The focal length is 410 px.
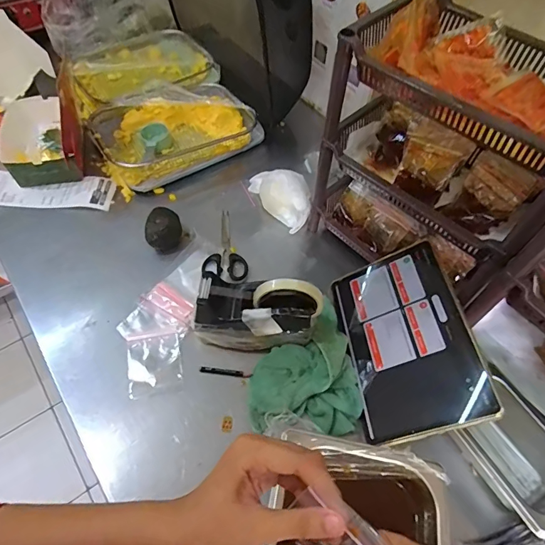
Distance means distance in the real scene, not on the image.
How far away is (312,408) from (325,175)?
0.341m

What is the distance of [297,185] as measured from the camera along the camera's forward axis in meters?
0.719

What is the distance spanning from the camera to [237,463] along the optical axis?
27.6 cm

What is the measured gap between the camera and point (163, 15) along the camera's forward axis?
1.064m

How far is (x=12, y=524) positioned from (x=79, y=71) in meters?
0.894

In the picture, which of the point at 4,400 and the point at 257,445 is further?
the point at 4,400

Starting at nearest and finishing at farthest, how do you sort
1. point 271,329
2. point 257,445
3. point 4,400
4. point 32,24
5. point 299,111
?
1. point 257,445
2. point 271,329
3. point 299,111
4. point 32,24
5. point 4,400

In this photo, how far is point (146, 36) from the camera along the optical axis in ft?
3.297

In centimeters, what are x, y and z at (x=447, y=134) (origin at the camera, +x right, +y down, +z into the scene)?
(23.8, -18.8, 55.5)

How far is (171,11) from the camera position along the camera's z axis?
1.071 m

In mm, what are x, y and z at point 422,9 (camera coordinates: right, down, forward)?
(177, -311, 482)

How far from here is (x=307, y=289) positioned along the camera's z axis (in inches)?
20.20

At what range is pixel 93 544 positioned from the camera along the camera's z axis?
0.948ft

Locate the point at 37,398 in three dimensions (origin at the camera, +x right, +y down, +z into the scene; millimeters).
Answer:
(-792, 424, 1376)

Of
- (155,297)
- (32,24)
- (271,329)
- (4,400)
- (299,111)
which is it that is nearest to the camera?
(271,329)

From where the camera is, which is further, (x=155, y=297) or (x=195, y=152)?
(x=195, y=152)

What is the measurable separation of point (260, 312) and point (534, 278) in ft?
1.023

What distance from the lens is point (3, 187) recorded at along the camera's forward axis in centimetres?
73.5

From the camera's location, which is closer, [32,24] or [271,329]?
[271,329]

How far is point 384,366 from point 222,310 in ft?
0.750

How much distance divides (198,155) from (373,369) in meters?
0.497

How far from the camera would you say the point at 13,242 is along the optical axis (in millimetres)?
684

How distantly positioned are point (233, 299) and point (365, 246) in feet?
0.918
